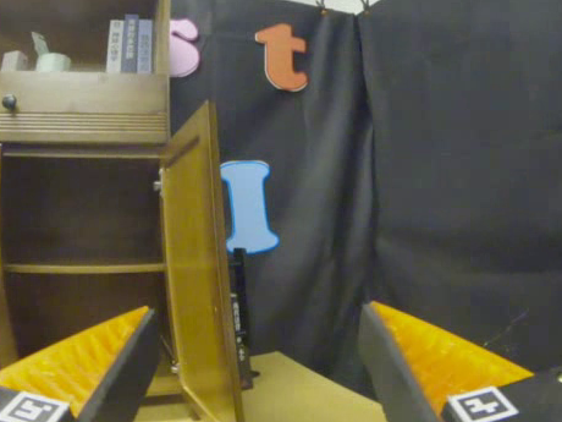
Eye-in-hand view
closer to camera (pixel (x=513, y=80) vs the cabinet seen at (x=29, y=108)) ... cabinet seen at (x=29, y=108)
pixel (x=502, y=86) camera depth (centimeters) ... 87.1
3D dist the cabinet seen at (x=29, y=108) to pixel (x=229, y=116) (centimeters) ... 67.4
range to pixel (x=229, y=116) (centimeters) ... 113.6
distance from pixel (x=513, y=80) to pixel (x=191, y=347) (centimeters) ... 99.5
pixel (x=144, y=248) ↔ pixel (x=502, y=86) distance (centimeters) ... 103.5
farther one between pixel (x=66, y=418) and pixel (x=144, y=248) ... pixel (x=144, y=248)
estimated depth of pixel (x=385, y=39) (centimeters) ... 125.6
